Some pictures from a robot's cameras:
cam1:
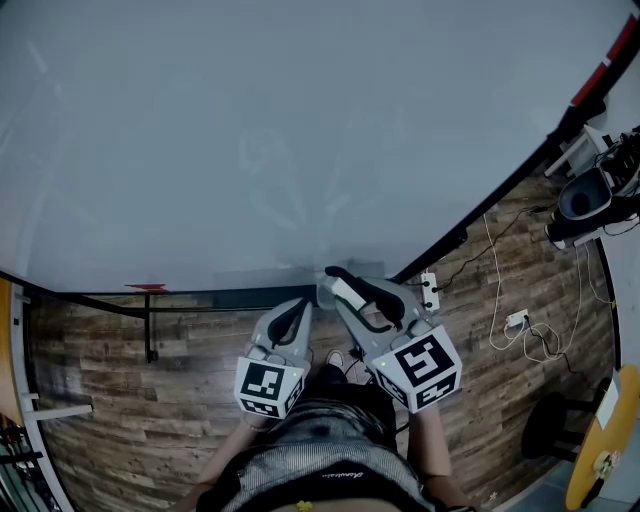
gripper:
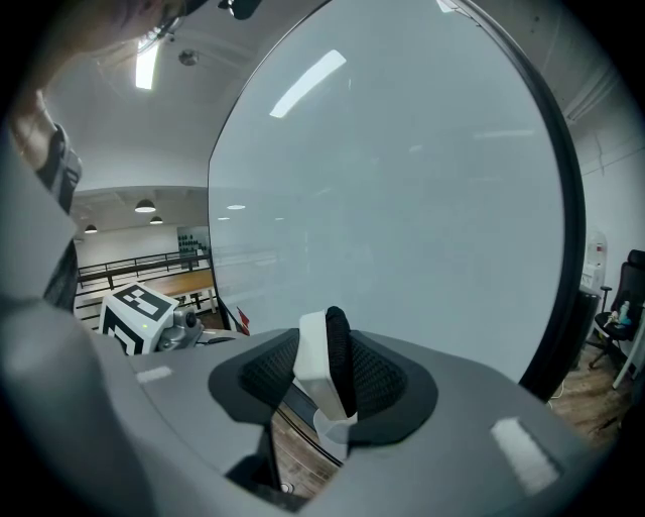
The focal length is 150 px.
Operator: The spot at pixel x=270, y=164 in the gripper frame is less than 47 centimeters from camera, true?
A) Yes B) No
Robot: A
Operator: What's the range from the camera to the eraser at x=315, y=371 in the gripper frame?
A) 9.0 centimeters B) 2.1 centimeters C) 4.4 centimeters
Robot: A
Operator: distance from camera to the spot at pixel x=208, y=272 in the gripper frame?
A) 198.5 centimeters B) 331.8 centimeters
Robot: A
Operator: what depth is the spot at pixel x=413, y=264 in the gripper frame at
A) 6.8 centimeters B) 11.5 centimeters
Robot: B
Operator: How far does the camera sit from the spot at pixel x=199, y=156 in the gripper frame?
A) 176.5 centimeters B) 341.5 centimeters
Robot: A
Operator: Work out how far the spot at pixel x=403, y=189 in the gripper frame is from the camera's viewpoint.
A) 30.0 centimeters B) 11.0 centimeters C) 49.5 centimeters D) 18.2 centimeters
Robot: B
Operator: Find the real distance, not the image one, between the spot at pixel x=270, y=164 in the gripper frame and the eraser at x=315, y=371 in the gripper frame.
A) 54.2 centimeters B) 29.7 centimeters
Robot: B
